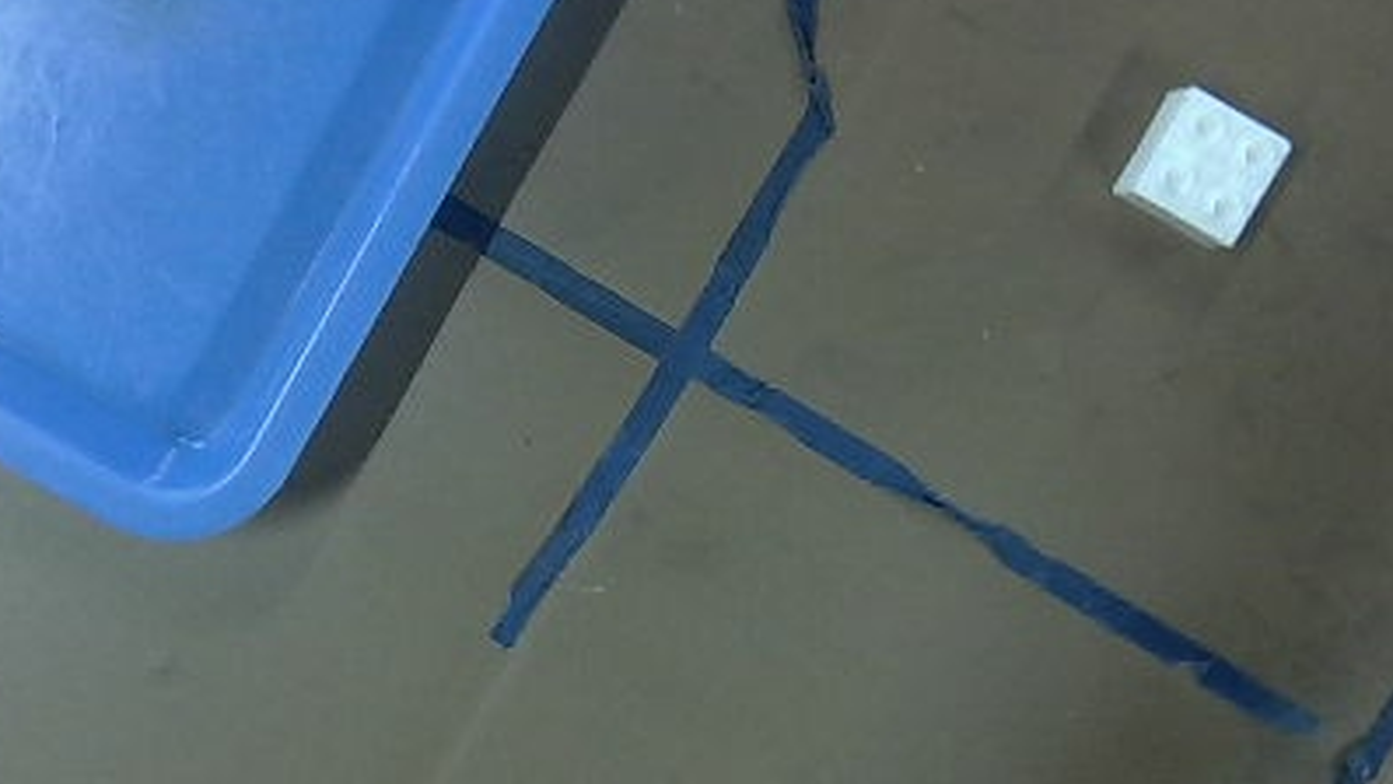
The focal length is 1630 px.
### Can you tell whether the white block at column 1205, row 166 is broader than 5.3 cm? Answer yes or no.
No.

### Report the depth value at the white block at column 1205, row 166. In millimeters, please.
442 mm.

